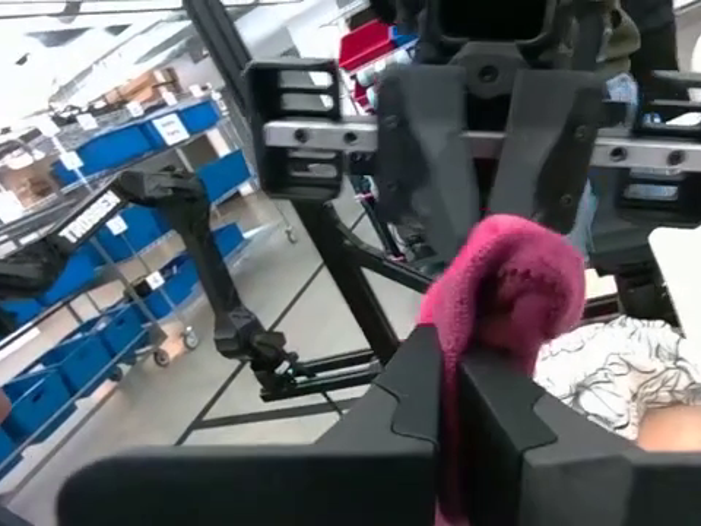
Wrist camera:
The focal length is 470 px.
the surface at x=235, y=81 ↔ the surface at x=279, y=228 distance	495.0 centimetres.
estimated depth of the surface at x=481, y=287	9.2 centimetres.
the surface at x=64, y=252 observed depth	66.8 centimetres.
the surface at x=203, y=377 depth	321.9 centimetres.
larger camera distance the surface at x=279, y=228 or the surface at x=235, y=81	The surface at x=279, y=228.
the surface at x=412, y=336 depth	9.9 centimetres.
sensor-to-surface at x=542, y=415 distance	6.3 centimetres.
